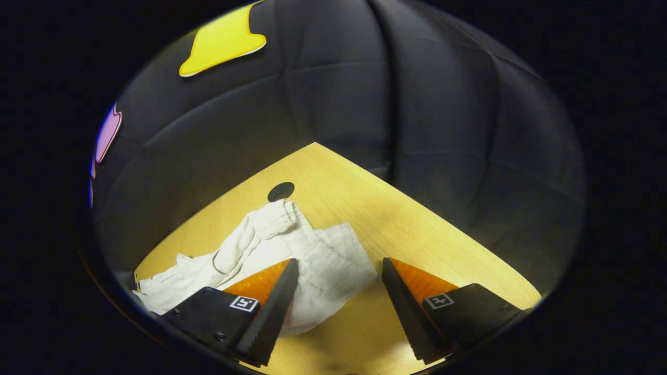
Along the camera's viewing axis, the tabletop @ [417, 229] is 16 cm out.
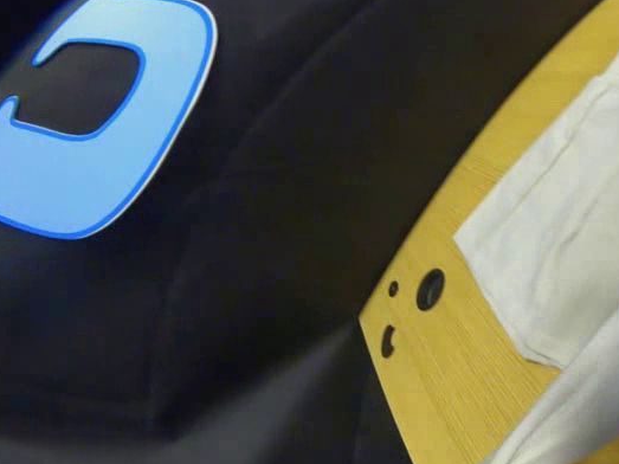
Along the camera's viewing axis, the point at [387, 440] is 53 cm out.
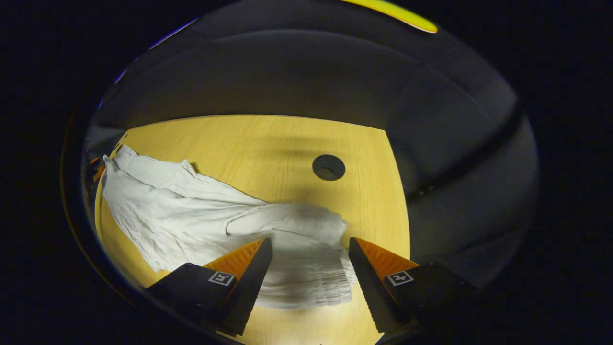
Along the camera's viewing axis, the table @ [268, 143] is 27 cm out.
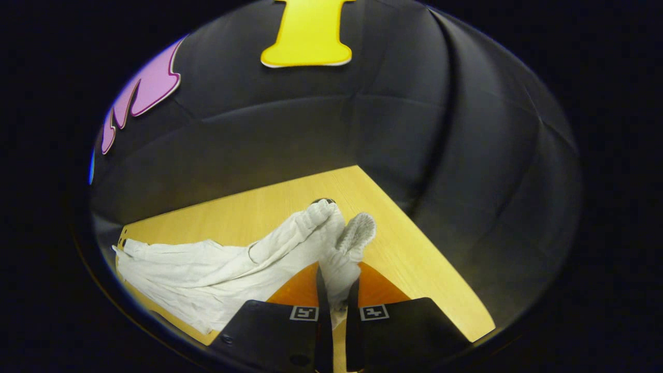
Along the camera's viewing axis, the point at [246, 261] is 20 cm out.
